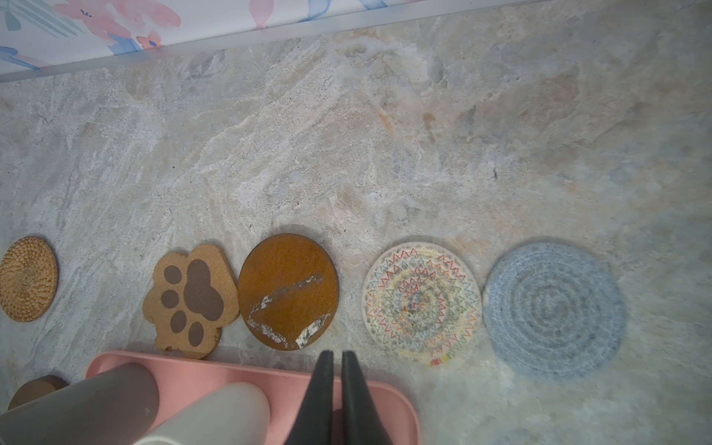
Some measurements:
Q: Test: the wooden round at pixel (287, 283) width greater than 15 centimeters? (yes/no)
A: no
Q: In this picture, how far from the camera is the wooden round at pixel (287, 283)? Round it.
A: 26 centimeters
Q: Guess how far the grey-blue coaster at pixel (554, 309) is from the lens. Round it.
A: 22 centimeters
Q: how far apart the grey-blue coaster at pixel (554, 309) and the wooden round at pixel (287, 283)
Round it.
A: 25 centimeters
